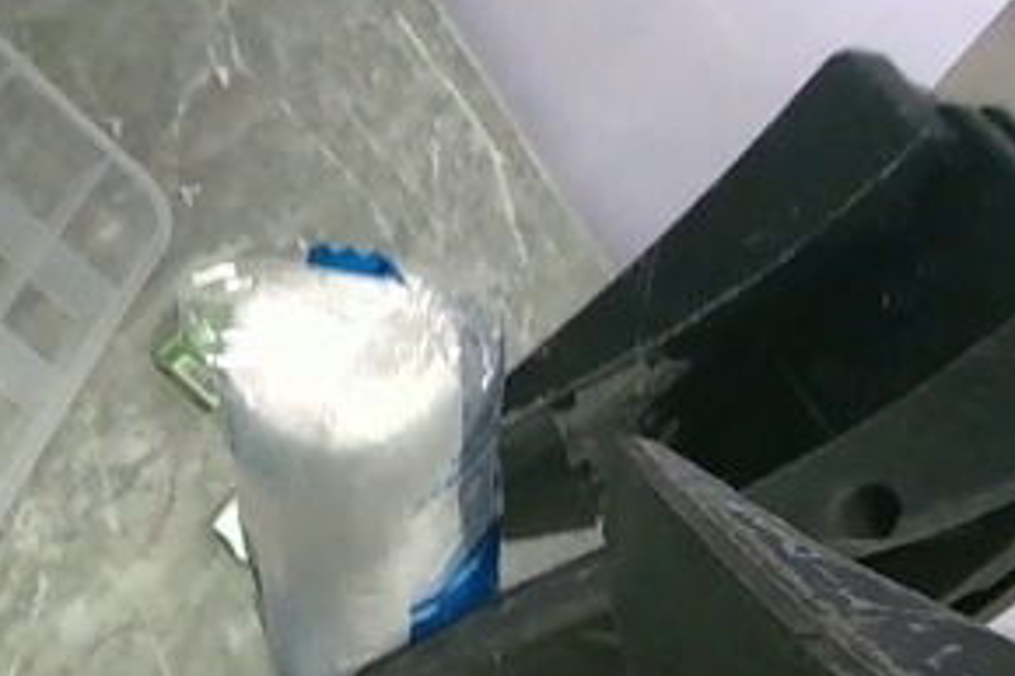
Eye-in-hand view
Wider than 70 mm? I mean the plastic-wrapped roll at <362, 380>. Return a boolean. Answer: False
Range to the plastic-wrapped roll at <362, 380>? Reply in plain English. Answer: Somewhere near 162 mm.
